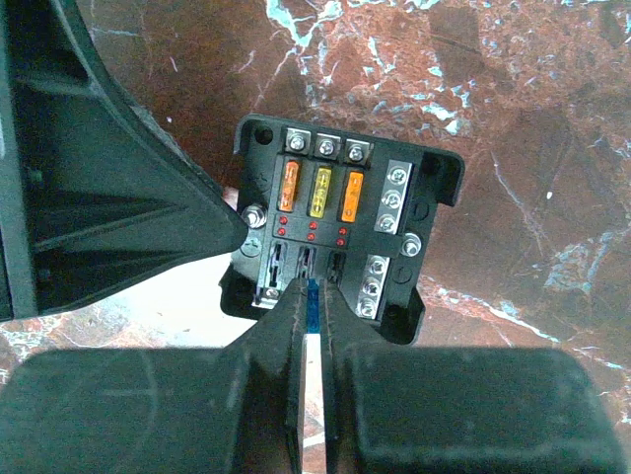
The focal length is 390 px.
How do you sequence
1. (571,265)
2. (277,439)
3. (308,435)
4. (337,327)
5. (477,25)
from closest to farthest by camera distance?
(277,439) < (337,327) < (477,25) < (571,265) < (308,435)

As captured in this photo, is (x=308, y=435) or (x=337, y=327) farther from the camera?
(x=308, y=435)

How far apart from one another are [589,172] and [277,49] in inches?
5.95

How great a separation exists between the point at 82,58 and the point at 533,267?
0.197m

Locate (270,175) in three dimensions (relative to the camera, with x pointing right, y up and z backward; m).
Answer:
(-0.019, 0.026, -0.158)

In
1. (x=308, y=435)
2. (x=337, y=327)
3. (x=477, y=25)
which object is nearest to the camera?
(x=337, y=327)

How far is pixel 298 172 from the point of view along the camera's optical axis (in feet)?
0.501

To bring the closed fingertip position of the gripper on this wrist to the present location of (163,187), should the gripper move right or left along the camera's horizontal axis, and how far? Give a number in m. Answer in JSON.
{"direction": "left", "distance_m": 0.044}

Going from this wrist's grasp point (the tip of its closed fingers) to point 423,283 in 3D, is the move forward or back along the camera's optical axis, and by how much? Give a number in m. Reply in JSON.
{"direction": "forward", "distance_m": 0.043}

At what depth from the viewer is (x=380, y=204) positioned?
155 millimetres

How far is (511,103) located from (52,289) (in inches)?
7.41

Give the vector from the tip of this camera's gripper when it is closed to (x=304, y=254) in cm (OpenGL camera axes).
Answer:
(0.0, 1.2, -1.4)

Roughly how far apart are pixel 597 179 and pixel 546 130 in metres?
0.035

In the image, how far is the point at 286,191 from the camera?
0.505 ft

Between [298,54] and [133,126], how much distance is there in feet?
0.292

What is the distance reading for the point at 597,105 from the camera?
0.169 metres

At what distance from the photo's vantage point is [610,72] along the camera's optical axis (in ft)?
0.541

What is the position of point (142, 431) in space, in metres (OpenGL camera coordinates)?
(-0.014, -0.015, -0.030)

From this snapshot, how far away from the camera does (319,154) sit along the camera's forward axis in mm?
153

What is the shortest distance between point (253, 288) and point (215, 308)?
0.035 metres

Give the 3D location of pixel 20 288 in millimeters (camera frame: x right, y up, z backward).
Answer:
(-77, -13, -99)

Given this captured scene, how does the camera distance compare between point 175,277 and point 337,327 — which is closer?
point 337,327

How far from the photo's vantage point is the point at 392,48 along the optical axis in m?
0.164

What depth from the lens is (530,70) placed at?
0.165 metres

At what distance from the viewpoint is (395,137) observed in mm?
174

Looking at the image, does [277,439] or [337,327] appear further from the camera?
[337,327]

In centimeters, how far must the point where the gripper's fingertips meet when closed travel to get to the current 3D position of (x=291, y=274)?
1.8
